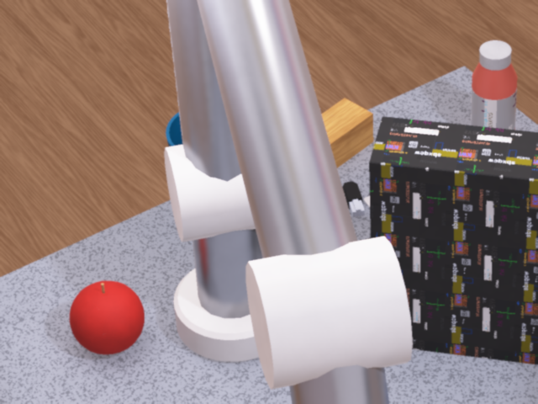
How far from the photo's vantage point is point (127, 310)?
176.5 centimetres

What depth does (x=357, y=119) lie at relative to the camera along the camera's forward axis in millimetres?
1975

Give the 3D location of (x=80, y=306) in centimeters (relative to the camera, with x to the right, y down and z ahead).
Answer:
(-16.4, 9.1, 176.9)

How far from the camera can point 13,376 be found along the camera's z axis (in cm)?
178.4

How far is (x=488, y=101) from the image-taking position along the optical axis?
6.379ft

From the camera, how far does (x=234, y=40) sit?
1.346m

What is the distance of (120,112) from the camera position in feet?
11.576

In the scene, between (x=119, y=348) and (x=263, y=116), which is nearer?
(x=263, y=116)

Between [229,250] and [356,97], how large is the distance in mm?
1830

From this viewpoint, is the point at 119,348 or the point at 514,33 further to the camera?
the point at 514,33

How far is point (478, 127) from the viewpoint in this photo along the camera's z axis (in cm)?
168.1

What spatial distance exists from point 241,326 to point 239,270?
0.057 metres

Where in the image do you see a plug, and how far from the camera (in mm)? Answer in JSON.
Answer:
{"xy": [354, 199], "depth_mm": 1922}

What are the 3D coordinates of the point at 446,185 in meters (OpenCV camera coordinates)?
(0.145, -0.013, 1.652)

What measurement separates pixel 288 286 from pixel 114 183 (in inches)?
85.63

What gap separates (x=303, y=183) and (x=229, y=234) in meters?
0.436

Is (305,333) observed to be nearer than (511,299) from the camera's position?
Yes

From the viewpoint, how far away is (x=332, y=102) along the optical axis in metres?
3.522
